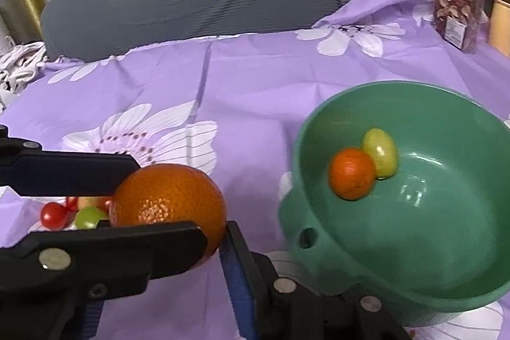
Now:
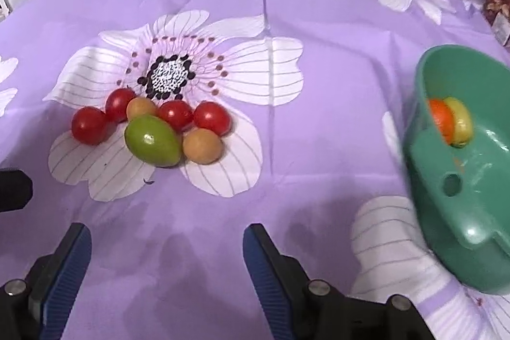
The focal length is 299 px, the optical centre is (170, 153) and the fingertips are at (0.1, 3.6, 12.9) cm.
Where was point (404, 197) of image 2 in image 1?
[287, 250]
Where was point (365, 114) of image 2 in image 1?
[266, 178]
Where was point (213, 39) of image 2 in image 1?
[145, 134]
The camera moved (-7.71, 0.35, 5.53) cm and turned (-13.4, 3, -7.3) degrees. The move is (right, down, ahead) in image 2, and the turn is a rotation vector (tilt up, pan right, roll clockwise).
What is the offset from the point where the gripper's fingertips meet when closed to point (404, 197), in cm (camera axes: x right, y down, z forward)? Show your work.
In image 1: (287, 250)
Lens distortion: too large to triangulate
Estimated depth ≈ 13.4 cm
Right of the camera ≈ 13.8 cm
Down from the camera ≈ 2.6 cm
Offset = (right, down, depth) - fingertips = (13.8, 2.6, 13.4) - (0.1, 3.6, 12.9) = (13.7, -1.0, 0.5) cm
Between the fingers? no
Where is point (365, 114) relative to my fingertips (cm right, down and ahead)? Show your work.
In image 1: (266, 178)
Lens distortion: too large to triangulate
Estimated depth ≈ 18.4 cm
Right of the camera ≈ 14.4 cm
Down from the camera ≈ -2.9 cm
Offset = (right, down, depth) - fingertips = (14.4, -2.9, 18.4) - (0.1, 3.6, 12.9) = (14.3, -6.5, 5.5) cm
Between the fingers? no
